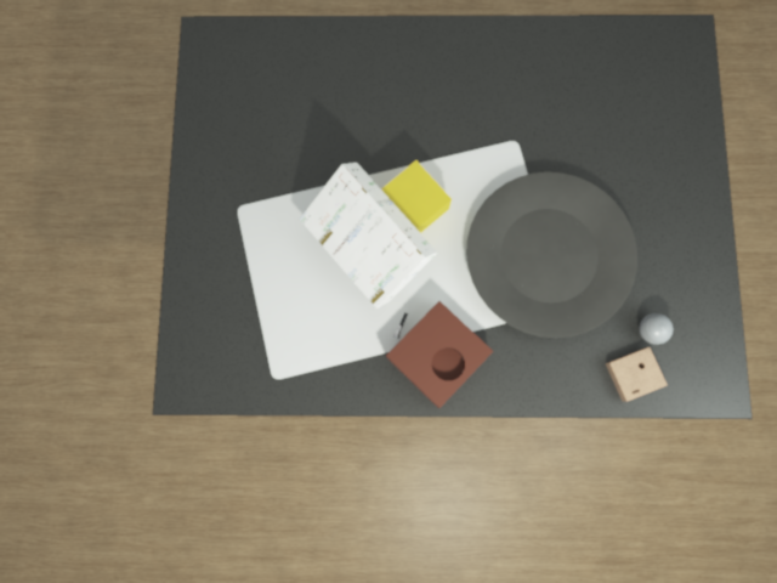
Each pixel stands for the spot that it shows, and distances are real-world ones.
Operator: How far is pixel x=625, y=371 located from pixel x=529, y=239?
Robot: 22.5 centimetres
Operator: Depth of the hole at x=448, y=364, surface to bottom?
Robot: 1.7 centimetres
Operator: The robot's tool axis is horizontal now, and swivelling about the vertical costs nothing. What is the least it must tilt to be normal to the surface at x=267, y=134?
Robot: 90°
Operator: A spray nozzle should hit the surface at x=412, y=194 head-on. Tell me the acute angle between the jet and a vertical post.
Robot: 0°
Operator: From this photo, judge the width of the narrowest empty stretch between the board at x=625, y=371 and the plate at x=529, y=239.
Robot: 5.1 centimetres
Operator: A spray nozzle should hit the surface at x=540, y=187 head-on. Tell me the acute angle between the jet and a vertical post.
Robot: 14°
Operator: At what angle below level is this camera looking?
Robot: 80°
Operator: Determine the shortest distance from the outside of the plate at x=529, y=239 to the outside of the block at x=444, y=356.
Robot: 4.3 centimetres
